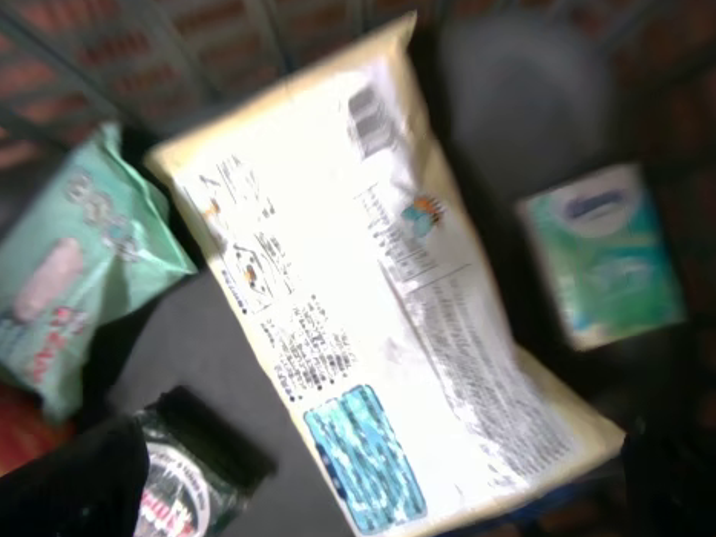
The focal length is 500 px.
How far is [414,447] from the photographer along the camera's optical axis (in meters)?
0.204

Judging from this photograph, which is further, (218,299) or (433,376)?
(218,299)

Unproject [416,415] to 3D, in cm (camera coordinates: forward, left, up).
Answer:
(20.3, -2.4, -6.0)

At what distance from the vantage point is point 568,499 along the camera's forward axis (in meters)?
0.221

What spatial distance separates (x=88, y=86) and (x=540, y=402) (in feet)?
0.697

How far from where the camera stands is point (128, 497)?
0.094 meters

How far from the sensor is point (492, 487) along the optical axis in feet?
0.657

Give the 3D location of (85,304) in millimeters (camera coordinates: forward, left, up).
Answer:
(207, 111, -15)

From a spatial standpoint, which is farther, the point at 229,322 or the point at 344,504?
the point at 229,322

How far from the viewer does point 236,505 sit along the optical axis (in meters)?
0.222

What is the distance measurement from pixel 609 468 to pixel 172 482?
19.8 centimetres

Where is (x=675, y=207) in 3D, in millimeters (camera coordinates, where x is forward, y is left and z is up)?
(213, -140, 27)

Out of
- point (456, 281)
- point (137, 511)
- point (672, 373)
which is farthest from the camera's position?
point (672, 373)

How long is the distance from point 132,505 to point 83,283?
0.137m

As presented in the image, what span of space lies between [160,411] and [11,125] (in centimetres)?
13.3

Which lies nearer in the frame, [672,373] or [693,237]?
[693,237]

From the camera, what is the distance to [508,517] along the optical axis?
22.2cm

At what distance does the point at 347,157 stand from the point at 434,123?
0.063 meters

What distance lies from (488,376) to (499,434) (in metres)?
0.024

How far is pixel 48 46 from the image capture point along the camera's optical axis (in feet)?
0.536

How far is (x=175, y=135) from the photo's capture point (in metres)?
0.239

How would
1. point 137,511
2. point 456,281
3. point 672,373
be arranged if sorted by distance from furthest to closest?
point 672,373
point 456,281
point 137,511

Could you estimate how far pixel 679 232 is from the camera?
21.4cm
